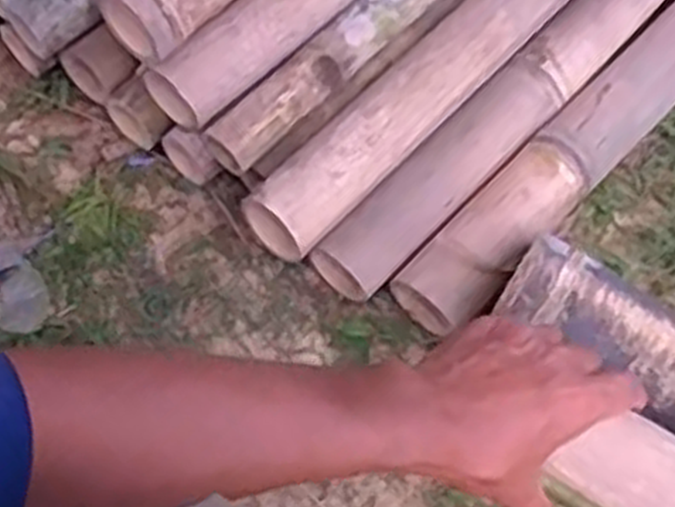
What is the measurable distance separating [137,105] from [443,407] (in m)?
0.412

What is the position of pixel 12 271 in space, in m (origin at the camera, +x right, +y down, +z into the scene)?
(-0.260, 0.014, 0.781)

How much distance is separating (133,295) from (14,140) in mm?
182

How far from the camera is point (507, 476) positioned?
0.516 meters

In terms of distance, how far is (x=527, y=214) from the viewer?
2.601 ft

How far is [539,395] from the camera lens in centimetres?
52.0

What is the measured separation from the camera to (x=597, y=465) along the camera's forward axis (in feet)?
1.799

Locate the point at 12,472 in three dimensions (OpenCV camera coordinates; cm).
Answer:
(-11.1, 7.5, 33.6)

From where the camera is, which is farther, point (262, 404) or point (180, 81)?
point (180, 81)

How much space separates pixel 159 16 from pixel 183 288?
8.69 inches

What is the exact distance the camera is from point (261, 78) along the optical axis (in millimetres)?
781

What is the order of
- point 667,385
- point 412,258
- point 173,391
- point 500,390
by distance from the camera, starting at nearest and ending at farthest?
point 173,391 < point 500,390 < point 667,385 < point 412,258

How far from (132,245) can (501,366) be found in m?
0.388

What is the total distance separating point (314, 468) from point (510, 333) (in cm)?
15.5

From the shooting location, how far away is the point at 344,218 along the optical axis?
0.778 m

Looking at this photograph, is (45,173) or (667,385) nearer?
(667,385)

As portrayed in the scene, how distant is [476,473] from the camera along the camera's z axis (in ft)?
1.642

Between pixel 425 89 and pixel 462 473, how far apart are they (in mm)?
379

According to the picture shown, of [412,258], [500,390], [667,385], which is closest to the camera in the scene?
[500,390]

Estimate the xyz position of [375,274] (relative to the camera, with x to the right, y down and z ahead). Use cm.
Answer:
(3.0, 1.6, 78.6)

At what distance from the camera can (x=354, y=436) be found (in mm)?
444

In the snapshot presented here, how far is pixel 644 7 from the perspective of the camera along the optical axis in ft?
2.941

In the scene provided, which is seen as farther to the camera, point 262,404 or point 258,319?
point 258,319
